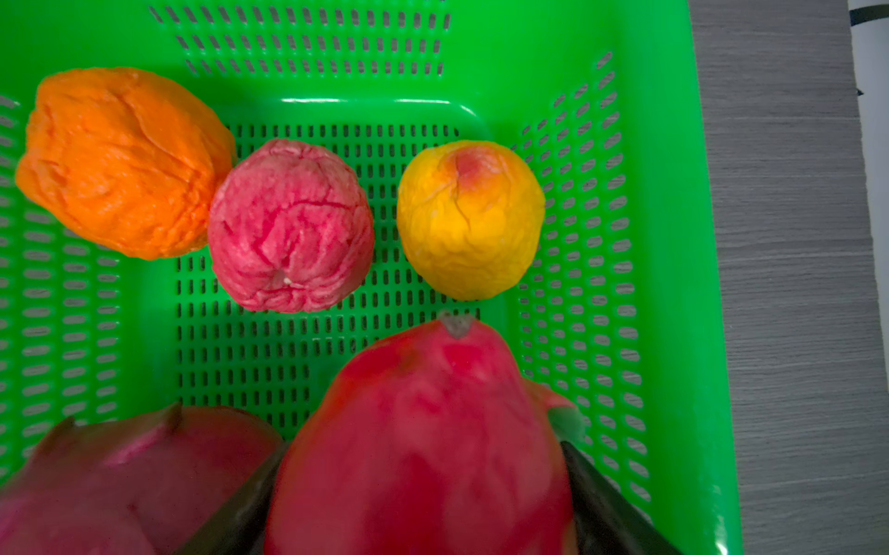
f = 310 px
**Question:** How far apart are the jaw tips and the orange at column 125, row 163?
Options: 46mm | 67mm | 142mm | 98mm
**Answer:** 142mm

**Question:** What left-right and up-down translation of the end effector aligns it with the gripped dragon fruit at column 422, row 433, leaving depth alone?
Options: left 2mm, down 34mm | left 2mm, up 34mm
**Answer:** left 2mm, up 34mm

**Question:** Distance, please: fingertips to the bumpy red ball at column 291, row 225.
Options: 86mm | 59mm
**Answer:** 86mm

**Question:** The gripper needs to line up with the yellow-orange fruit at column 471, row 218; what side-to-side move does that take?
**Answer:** Right 14mm

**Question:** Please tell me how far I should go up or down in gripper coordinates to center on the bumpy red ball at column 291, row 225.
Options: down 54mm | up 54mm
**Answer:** up 54mm

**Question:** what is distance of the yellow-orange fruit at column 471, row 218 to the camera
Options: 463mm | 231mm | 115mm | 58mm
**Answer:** 115mm

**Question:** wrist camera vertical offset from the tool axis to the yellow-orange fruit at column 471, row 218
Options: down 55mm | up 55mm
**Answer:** up 55mm

